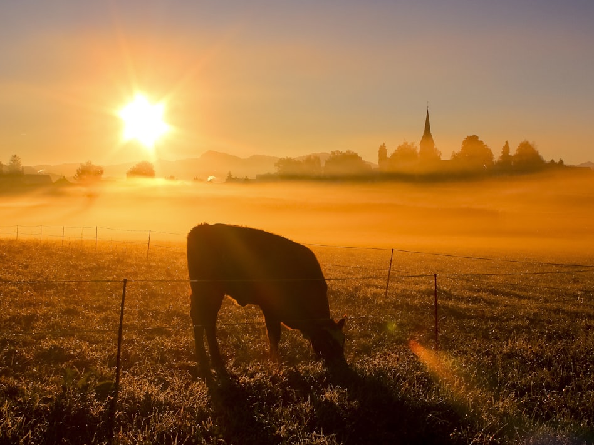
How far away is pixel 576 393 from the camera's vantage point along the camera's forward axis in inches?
258

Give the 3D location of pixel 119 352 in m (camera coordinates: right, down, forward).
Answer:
(-2.41, 1.77, 6.00)

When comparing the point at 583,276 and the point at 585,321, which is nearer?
the point at 585,321

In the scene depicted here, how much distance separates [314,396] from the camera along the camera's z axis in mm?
5912

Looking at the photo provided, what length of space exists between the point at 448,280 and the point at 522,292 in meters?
3.90

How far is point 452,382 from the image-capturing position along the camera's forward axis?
6692mm

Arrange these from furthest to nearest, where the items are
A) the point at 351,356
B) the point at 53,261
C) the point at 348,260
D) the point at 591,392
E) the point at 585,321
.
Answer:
the point at 348,260
the point at 53,261
the point at 585,321
the point at 351,356
the point at 591,392

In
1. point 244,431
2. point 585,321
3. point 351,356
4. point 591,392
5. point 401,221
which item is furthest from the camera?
point 401,221

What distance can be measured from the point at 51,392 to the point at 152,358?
2.64m

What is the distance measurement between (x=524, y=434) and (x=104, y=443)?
473cm

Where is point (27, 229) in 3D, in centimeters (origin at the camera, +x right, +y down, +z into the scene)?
(-4148, 108, 6825)

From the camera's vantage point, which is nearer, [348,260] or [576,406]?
[576,406]

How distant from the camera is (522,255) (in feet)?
110

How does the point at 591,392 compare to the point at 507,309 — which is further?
the point at 507,309

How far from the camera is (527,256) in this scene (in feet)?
109

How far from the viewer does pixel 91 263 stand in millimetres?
20464

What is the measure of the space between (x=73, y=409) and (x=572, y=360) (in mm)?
8375

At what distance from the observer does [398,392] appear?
6.07 meters

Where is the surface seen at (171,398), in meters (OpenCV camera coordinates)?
(-1.67, 2.35, 5.89)

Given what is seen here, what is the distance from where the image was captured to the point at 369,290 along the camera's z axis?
15808 mm

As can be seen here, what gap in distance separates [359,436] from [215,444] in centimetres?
165

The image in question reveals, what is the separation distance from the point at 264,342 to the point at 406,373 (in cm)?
360

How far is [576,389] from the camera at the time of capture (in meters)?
6.62
